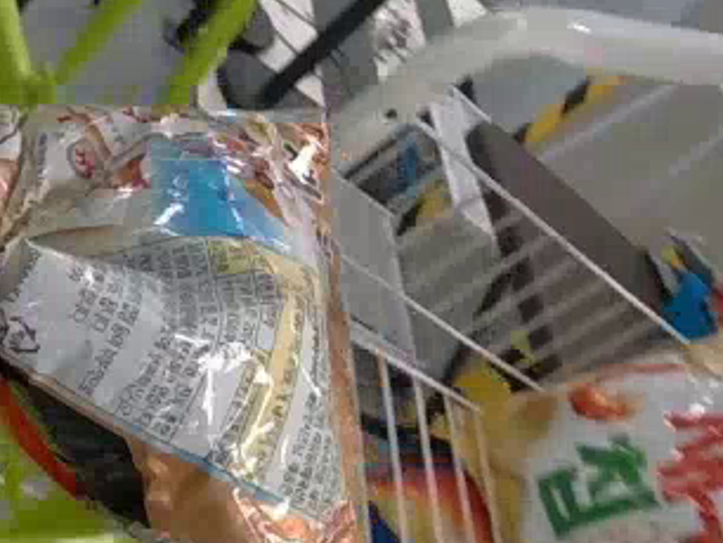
> Does the surface at (627, 487) appear closer to the camera than the surface at (138, 341) in this picture?
Nope
> Pick the nearer of the surface at (476, 426) and the surface at (202, 319).
The surface at (202, 319)
> Looking at this photo, what's the depth of the surface at (610, 426)?
43.4 cm
